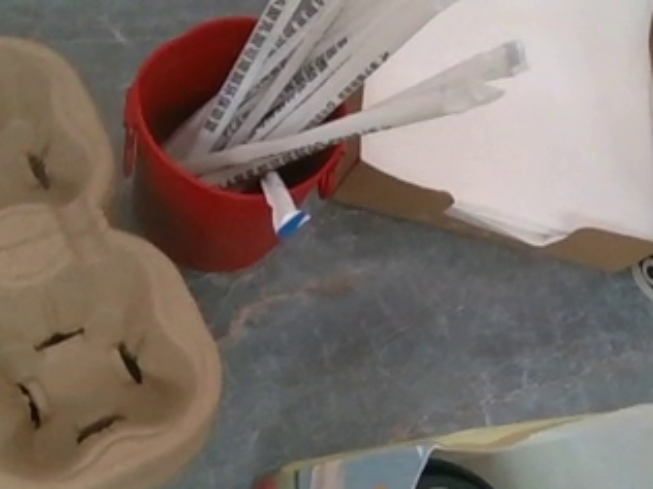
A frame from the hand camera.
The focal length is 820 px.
**Question:** Given the red cup at (187,184) and the napkin box at (550,133), return the one closer to the camera.
**Answer:** The red cup.

**Question:** Given the brown pulp cup carrier at (13,277) and the surface at (449,265), return the one closer to the camera.
**Answer:** The brown pulp cup carrier at (13,277).

**Question:** Given the surface at (403,368) and the surface at (232,197), return the one closer to the camera.
**Answer:** The surface at (232,197).

**Question:** Given the surface at (168,353) and the surface at (284,337), return the one closer to the camera.
**Answer:** The surface at (168,353).

**Question:** Given the surface at (637,54) and the surface at (242,335), return the one closer to the camera.
**Answer:** The surface at (242,335).

